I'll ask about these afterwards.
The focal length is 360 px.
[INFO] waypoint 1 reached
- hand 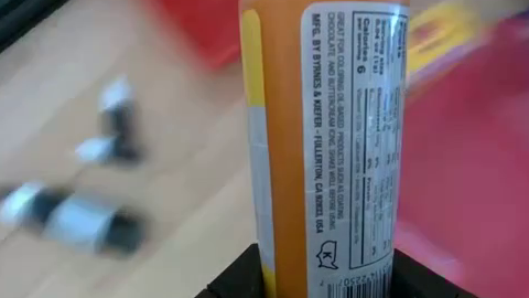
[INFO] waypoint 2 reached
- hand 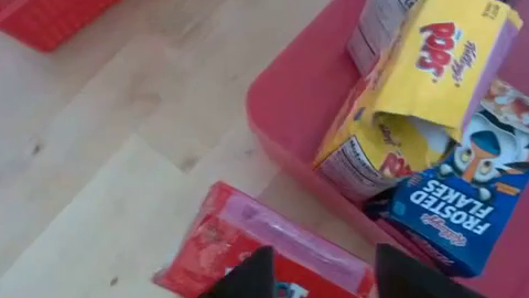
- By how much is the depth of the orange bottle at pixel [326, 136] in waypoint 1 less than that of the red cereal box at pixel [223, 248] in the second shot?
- 55 mm
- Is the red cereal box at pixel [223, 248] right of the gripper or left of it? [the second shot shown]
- left
